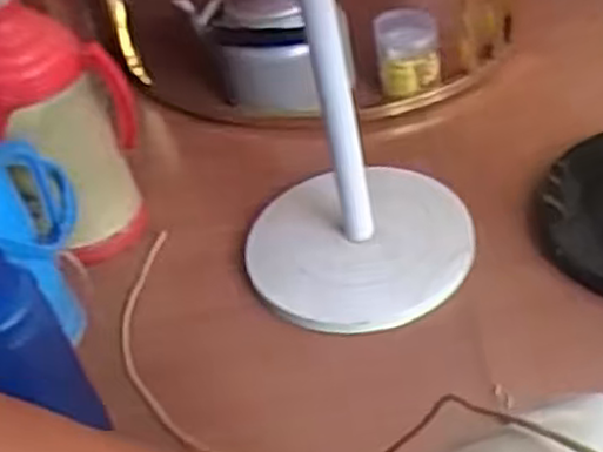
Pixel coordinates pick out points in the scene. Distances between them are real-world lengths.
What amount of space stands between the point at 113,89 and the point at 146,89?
32.1 centimetres

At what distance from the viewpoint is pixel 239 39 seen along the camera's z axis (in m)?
1.324

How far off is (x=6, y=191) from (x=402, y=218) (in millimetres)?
467

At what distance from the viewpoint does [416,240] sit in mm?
1141

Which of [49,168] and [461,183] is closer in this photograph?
[49,168]

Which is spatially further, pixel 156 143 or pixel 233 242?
pixel 156 143

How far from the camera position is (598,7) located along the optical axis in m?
1.469

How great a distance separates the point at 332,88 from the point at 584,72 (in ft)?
1.856

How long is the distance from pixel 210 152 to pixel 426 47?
37.7 cm

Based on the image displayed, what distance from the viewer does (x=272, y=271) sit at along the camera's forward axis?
1119 mm

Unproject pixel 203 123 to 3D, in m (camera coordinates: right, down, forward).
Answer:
(-0.143, -0.158, 1.437)

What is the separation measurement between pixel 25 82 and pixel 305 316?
16.24 inches

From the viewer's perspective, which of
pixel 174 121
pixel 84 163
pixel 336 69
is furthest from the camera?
pixel 174 121

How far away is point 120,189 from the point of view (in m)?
1.188

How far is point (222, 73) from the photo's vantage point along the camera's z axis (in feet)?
4.520

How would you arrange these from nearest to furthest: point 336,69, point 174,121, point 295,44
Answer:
point 336,69
point 295,44
point 174,121

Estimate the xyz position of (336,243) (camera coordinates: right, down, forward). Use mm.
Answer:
(47, 22, 1151)

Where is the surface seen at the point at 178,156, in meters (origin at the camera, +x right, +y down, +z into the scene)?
(-0.191, -0.112, 1.519)

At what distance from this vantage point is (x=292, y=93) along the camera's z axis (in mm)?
1363

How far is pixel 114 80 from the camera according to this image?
112.7 cm

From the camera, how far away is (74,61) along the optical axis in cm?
109.5

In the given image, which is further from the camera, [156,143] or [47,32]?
[156,143]

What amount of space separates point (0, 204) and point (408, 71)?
0.631 meters
